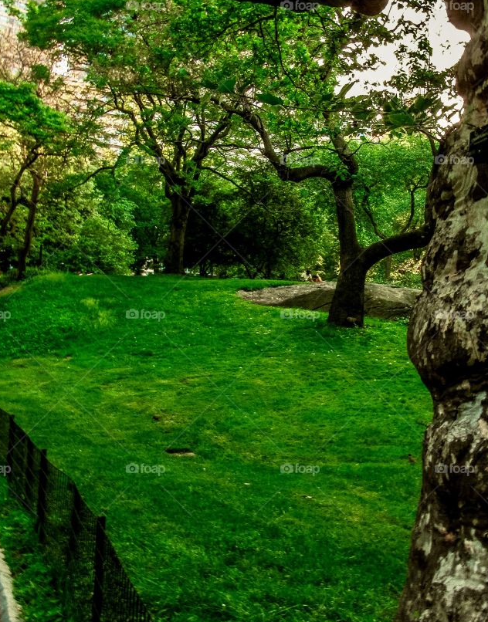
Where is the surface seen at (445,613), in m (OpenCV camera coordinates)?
(0.81, 1.20, 2.69)

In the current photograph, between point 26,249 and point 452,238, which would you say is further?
point 26,249

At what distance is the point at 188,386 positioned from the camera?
16080mm

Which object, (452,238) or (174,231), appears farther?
(174,231)

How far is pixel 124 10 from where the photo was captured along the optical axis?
19577 millimetres

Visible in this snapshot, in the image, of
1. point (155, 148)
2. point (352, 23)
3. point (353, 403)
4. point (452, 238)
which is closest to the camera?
point (452, 238)

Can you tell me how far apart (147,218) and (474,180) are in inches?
1658

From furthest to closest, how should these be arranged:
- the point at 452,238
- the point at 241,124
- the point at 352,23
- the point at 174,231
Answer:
1. the point at 174,231
2. the point at 241,124
3. the point at 352,23
4. the point at 452,238

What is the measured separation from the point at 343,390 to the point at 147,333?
327 inches

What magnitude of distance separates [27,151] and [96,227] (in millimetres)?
6932

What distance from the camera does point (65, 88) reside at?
26163 millimetres

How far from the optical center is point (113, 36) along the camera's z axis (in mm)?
18698

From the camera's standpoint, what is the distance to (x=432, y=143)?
7.90 m

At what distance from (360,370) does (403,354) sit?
157 centimetres

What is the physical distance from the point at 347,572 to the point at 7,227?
2807 centimetres

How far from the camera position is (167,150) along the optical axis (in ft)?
88.5

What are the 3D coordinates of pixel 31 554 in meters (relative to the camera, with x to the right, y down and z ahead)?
(-2.24, 2.56, 7.38)

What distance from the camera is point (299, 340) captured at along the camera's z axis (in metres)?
18.7

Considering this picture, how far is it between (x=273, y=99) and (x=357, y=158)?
52.3 feet

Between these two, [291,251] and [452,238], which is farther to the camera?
[291,251]

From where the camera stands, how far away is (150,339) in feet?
67.9

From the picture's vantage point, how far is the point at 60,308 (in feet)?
80.5

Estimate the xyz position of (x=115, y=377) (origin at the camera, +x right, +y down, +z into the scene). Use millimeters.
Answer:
(-3322, 1700, 17489)
